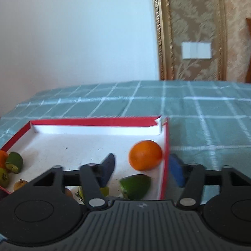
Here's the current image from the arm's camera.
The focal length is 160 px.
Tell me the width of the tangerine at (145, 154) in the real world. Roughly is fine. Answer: About 4 cm.
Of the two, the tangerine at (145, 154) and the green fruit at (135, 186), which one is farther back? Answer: The tangerine.
